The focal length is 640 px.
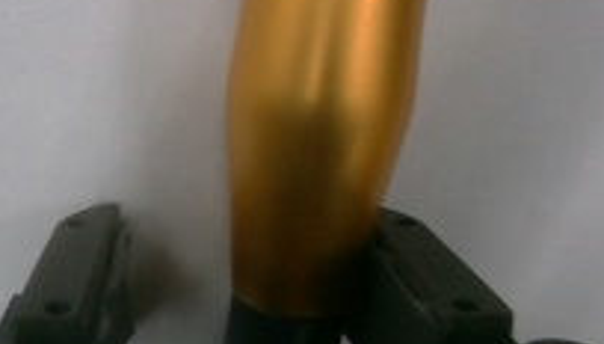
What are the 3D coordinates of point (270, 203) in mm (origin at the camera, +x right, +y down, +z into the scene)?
(-4, 4, 73)

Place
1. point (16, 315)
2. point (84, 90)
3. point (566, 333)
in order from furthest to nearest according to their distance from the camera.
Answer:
point (566, 333) > point (84, 90) > point (16, 315)

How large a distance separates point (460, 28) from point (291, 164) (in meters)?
0.047

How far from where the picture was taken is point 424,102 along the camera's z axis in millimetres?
107

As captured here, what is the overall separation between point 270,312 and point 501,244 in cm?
5.2

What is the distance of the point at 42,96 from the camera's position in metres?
0.094

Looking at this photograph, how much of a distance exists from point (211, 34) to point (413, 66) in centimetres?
3.6

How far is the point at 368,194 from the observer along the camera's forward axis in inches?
2.98

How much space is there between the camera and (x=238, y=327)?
79mm

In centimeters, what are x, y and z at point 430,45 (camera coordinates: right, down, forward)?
(1.9, -1.9, 10.6)

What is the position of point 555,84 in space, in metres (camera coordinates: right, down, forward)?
(0.039, -0.013, 0.111)

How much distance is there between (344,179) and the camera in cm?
7.3

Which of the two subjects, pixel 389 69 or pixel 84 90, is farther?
pixel 84 90

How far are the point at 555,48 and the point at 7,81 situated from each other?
0.085m

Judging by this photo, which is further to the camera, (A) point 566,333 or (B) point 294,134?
(A) point 566,333

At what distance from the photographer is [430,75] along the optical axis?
10.7 cm

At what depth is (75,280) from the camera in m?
0.069

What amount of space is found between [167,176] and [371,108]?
1.60 inches

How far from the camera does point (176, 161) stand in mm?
100

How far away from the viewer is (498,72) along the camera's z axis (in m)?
0.109

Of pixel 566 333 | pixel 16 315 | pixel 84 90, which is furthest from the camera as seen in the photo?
pixel 566 333

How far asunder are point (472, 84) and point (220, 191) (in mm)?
43

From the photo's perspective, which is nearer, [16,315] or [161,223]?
[16,315]
